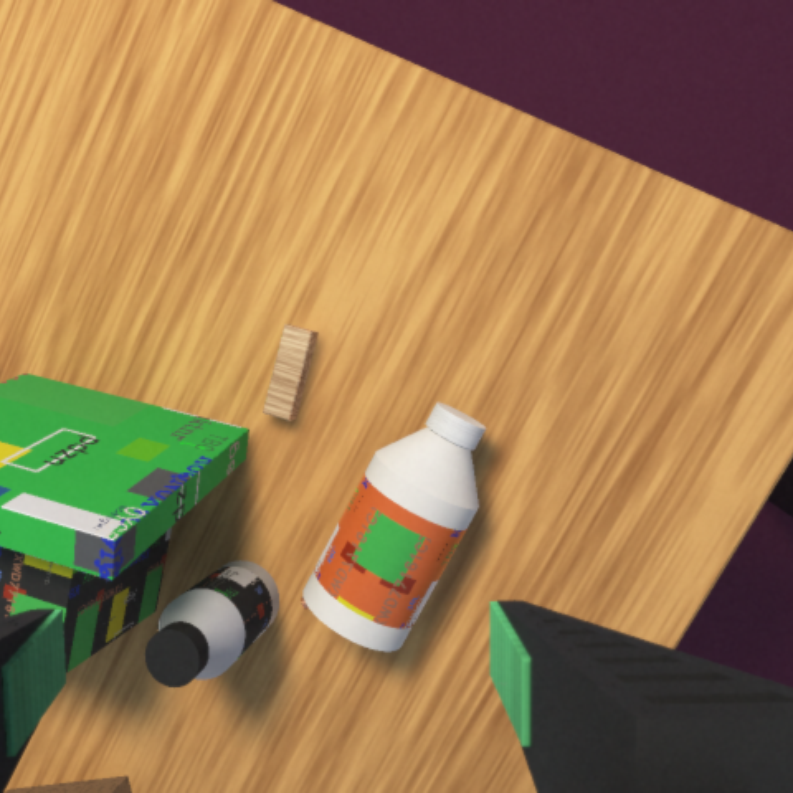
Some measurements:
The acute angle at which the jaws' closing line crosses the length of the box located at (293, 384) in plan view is 74 degrees.
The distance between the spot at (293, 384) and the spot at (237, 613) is 5 in.
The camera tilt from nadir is 10 degrees.
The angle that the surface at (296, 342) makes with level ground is 0 degrees.
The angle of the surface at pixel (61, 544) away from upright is 77 degrees.
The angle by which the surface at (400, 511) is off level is 5 degrees.
